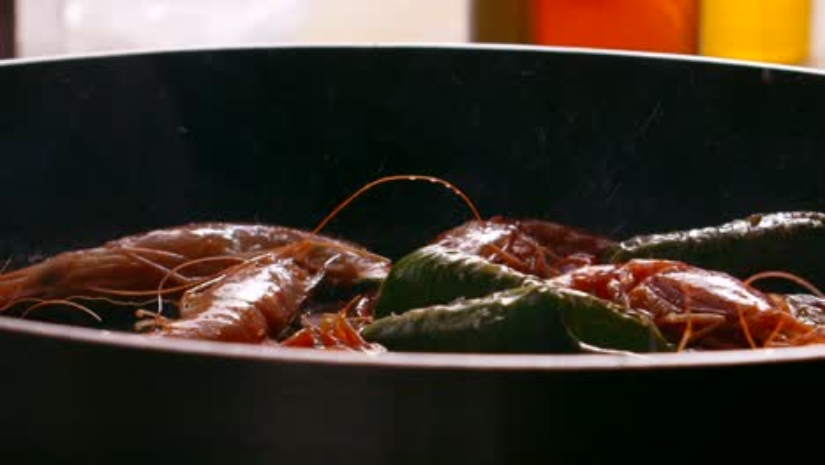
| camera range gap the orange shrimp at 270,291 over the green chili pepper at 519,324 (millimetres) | 118 |
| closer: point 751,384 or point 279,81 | point 751,384 |
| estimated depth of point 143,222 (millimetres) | 767 |
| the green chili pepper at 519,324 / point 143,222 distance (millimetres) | 208 |
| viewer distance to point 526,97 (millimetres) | 774 |
